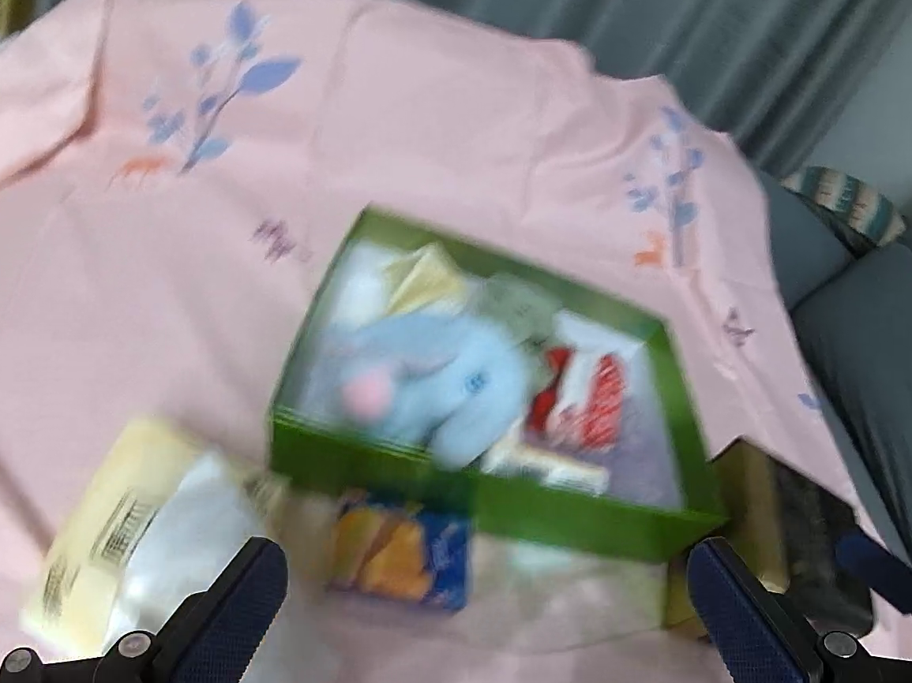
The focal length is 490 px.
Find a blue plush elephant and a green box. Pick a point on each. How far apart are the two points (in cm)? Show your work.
Blue plush elephant: at (443, 382), depth ≈ 22.6 cm
Green box: at (328, 460), depth ≈ 22.5 cm
Gap in the image plane ≈ 6.7 cm
Depth gap = 22.6 - 22.5 = 0.1 cm
Distance = √(gap in the image plane² + depth gap²) = √(6.7² + 0.1²) = 6.7 cm
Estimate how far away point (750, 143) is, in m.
1.082
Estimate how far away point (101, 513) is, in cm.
15.1
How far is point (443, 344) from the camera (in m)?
0.223
